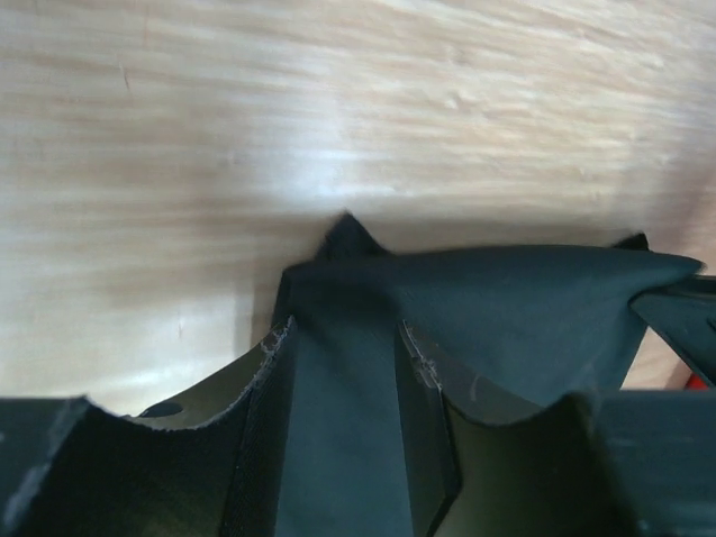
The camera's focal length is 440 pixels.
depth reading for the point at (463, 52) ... 17 centimetres
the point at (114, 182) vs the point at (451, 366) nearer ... the point at (451, 366)
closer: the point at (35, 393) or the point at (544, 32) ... the point at (35, 393)
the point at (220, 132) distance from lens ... 14 centimetres
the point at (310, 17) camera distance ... 14 centimetres
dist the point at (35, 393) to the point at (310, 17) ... 15 centimetres
